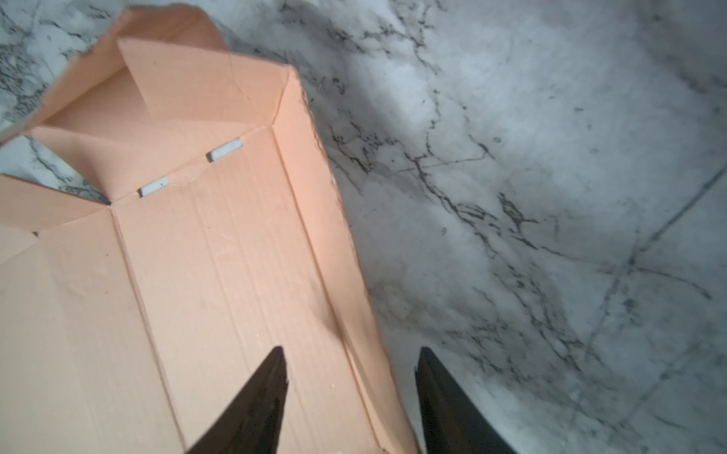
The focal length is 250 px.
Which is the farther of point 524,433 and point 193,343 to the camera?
point 193,343

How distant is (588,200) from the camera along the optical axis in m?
0.10

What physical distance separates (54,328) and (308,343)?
14.6cm

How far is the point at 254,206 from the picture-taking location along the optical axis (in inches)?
4.70

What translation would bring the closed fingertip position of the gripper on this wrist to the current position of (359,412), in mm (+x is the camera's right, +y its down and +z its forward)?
(2, 31, 20)

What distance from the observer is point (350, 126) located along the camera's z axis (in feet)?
0.38

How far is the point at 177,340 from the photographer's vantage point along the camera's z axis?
13.1 centimetres

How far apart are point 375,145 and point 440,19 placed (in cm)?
5.6

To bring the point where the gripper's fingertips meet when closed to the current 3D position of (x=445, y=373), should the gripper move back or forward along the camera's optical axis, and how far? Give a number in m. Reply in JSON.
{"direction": "back", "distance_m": 0.017}

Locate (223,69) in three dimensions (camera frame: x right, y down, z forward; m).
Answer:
(-0.042, -0.045, 0.082)

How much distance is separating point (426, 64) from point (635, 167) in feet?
0.29

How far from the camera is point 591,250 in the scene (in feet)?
0.33

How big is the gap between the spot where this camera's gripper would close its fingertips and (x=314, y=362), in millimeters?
32

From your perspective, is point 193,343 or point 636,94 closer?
point 636,94

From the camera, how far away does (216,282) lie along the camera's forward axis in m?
0.12

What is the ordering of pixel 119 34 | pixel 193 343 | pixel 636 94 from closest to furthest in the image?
1. pixel 119 34
2. pixel 636 94
3. pixel 193 343

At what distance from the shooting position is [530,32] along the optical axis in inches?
4.04

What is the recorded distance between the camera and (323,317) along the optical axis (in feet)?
0.38

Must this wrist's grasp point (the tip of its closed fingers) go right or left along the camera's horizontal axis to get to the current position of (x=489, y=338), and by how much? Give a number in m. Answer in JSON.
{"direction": "right", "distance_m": 0.056}

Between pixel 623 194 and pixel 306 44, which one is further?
pixel 306 44

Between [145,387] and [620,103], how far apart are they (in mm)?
248

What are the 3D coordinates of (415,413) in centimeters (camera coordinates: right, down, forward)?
(2.7, 8.0, 11.2)

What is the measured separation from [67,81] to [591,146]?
190 millimetres

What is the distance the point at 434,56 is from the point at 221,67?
84 millimetres

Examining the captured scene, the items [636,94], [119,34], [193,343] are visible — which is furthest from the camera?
[193,343]

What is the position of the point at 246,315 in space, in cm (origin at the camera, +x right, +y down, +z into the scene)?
(-5.2, 4.3, 12.4)

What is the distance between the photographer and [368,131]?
114mm
